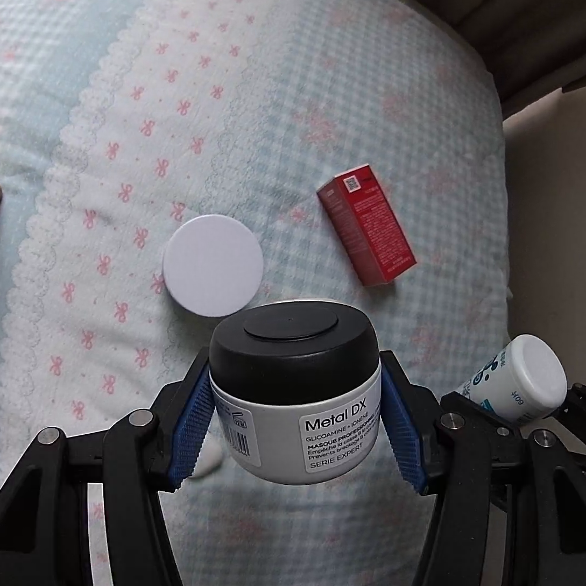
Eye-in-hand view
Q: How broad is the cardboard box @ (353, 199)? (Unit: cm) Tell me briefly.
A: About 5.5 cm.
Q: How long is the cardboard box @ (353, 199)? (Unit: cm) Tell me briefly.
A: About 10.4 cm.
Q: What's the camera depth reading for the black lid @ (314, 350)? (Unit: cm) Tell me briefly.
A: 8.4 cm.
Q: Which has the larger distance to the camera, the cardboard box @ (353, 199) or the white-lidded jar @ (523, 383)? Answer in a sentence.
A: The cardboard box sits farther back.
